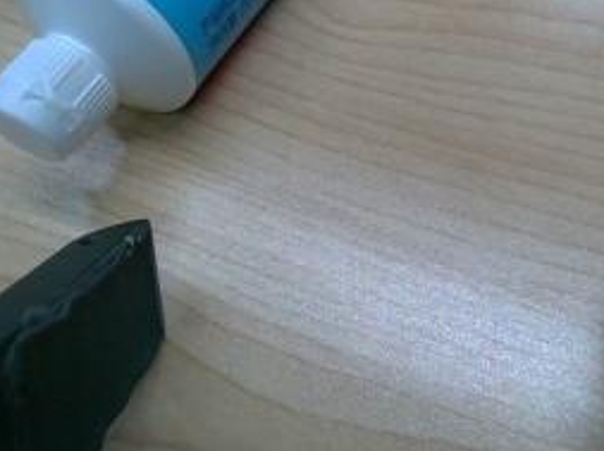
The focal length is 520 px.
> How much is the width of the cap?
Roughly 2.1 centimeters.
